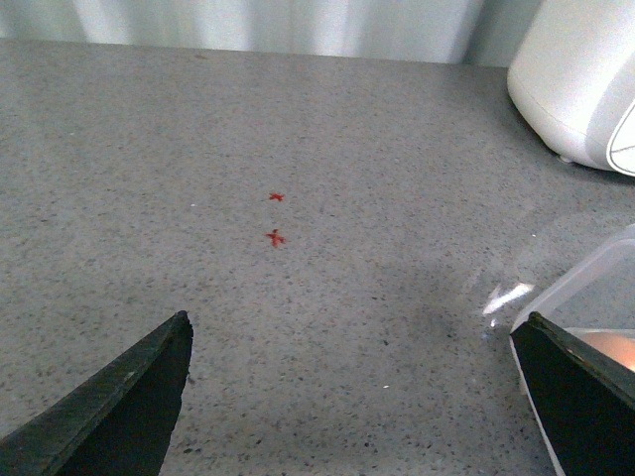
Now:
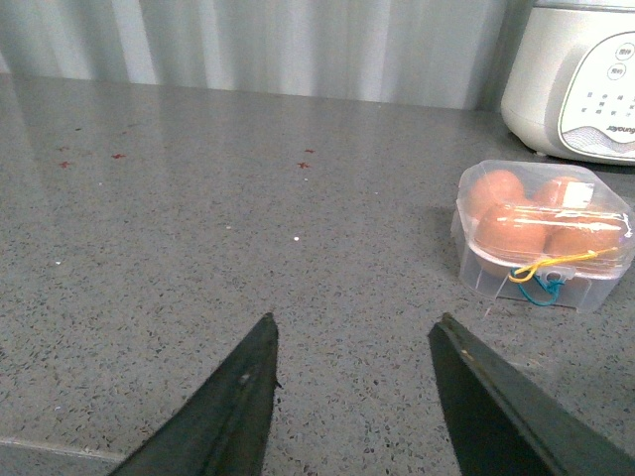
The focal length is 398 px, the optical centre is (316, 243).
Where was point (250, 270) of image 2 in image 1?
out of view
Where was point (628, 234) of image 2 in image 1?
out of view
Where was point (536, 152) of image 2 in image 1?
[559, 156]
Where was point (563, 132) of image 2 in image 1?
[612, 150]
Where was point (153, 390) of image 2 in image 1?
out of view
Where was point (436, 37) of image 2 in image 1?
out of view
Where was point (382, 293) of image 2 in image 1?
out of view
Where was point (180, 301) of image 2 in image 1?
out of view
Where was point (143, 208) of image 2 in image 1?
hidden
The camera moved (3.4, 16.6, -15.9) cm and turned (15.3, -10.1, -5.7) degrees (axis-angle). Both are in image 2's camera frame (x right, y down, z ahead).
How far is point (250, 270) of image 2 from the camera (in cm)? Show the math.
Match in image 1: out of view, so can't triangulate
Depth by eye ≈ 28.2 cm
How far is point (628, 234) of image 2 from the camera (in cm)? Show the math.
Match in image 1: out of view, so can't triangulate
Depth by eye ≈ 23.9 cm
